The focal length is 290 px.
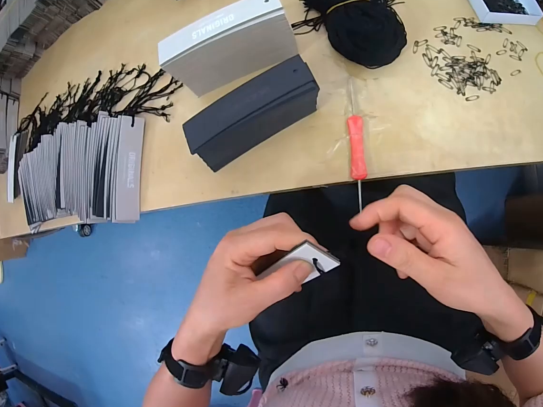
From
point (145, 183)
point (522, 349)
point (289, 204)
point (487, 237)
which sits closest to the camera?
point (522, 349)

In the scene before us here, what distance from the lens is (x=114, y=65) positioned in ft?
1.235

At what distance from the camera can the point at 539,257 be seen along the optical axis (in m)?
0.527

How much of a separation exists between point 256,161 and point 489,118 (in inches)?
10.34

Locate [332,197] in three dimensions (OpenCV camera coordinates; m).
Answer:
(0.098, -0.010, 0.465)

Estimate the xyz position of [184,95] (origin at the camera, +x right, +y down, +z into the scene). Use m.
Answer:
(-0.112, -0.131, 0.336)

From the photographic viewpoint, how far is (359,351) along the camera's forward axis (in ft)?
1.072

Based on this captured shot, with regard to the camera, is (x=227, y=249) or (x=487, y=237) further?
(x=487, y=237)

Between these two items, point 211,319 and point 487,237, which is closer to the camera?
point 211,319

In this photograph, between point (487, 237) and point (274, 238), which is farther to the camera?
point (487, 237)

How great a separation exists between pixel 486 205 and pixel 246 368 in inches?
41.11

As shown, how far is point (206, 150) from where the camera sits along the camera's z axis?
273 millimetres

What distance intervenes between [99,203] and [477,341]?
18.01 inches

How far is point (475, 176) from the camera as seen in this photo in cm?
89.2

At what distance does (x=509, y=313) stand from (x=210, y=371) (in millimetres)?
293

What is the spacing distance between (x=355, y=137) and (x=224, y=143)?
5.05 inches

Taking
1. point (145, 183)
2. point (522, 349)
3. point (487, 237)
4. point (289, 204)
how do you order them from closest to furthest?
point (522, 349) < point (145, 183) < point (289, 204) < point (487, 237)

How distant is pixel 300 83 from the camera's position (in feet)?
0.784

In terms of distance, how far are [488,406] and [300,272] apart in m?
0.197

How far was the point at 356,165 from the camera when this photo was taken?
10.92 inches

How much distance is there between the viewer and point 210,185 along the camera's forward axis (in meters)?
0.321

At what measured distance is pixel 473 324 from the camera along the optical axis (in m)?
0.236

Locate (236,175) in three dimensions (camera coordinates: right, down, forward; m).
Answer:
(-0.038, -0.030, 0.313)
